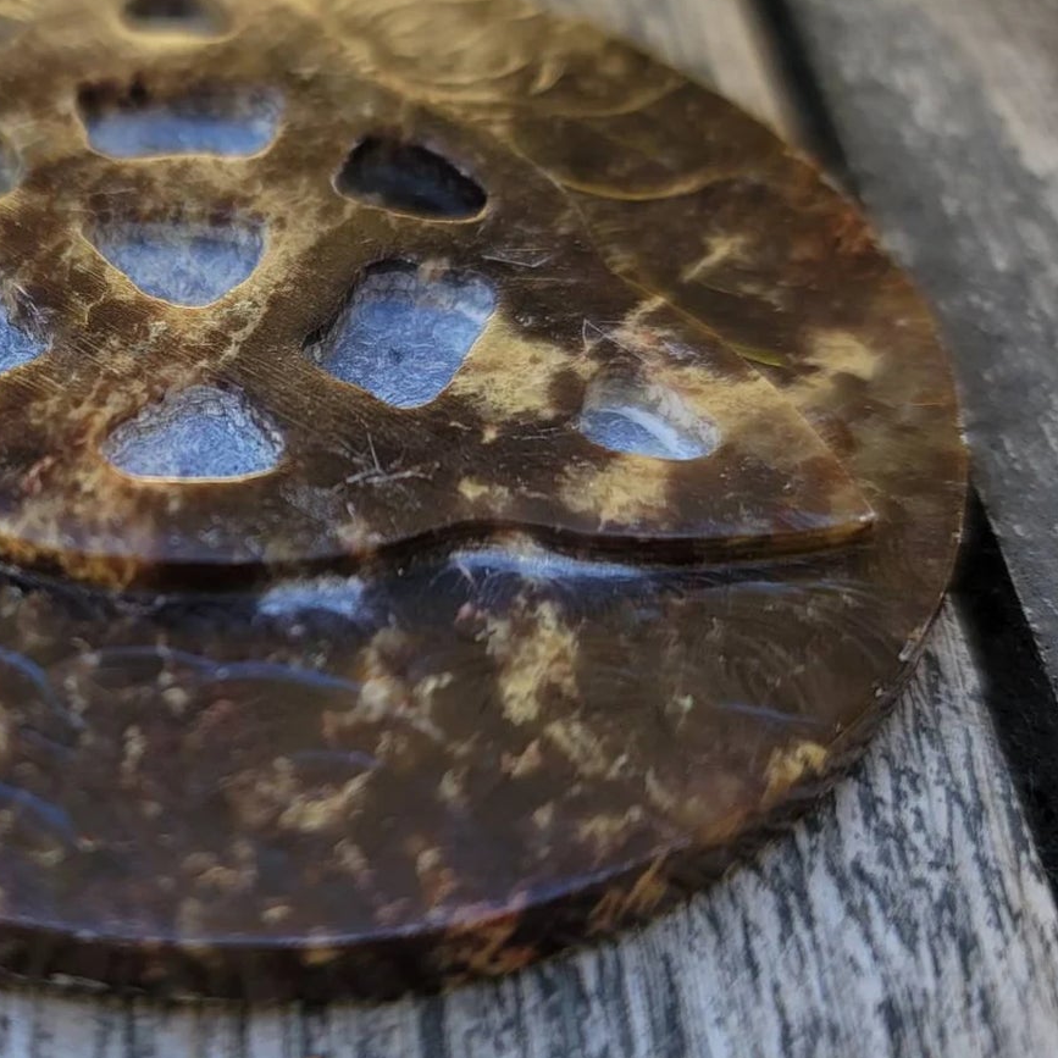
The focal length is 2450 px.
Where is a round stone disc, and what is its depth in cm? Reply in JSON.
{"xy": [161, 467], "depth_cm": 15.8}
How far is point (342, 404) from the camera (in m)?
0.159
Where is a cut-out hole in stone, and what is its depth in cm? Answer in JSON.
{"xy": [178, 121], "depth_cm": 18.6}
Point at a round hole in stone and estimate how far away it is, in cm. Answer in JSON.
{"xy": [408, 179], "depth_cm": 18.1}
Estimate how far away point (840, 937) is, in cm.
14.9
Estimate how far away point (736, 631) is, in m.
0.151
